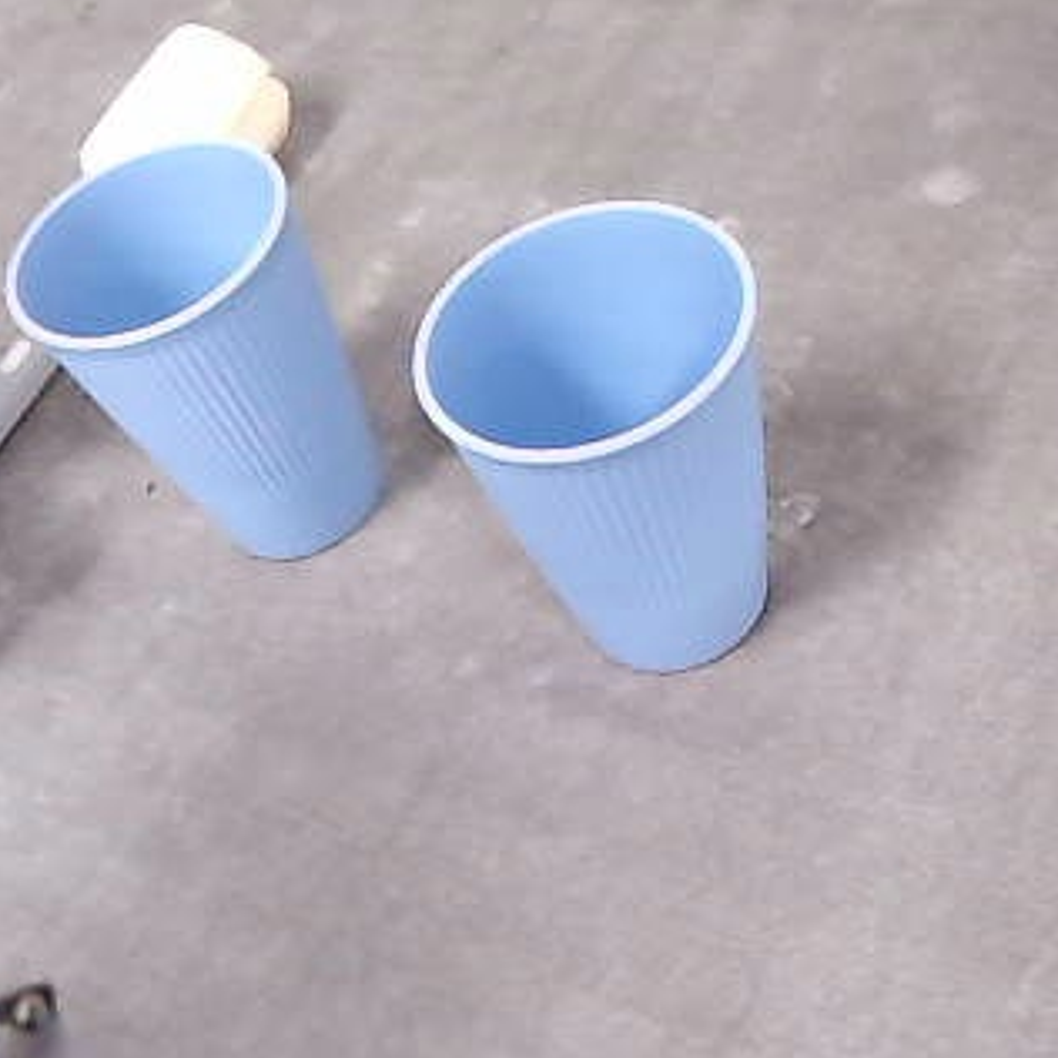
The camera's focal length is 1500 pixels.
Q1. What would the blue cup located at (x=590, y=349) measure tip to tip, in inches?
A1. 4

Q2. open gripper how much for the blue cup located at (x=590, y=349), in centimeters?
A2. 7

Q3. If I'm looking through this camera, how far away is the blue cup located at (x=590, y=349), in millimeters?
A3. 400

